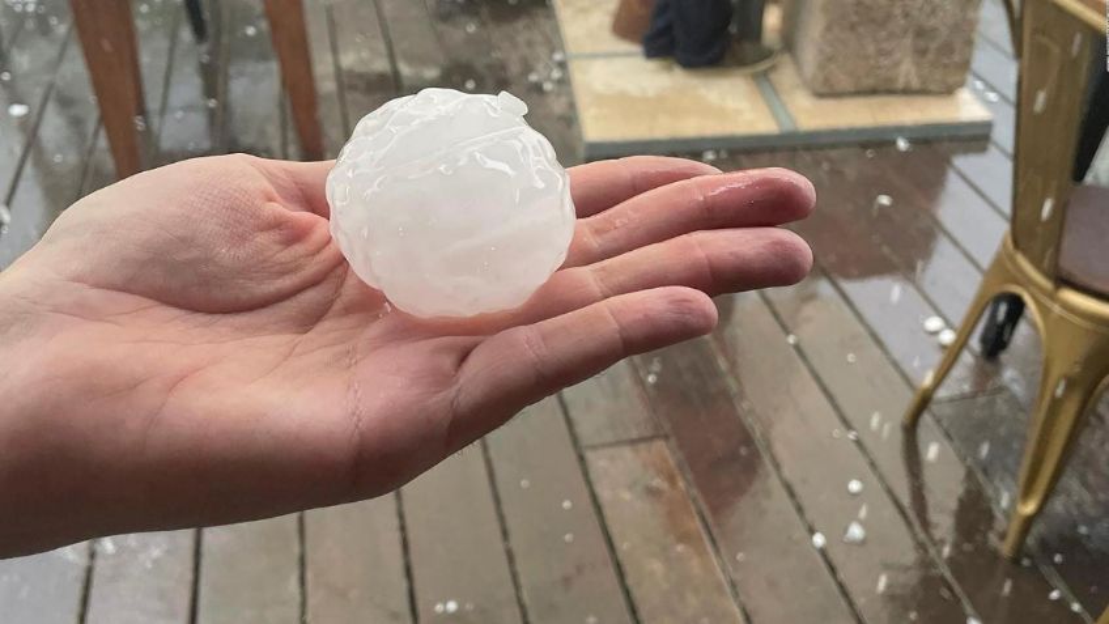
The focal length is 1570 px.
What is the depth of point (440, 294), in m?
1.696
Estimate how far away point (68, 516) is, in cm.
157.6
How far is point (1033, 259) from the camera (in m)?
2.116
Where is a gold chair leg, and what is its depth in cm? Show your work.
Pixel: (960, 340)
Edges: (906, 428), (1003, 260)
Apparent size = sqrt((1003 - 906)^2 + (428 - 260)^2) = 194 px
True size ≈ 28.0 cm
Distance = focal length * true size / apparent size = 1570 * 28.0 / 194 = 226.6 cm
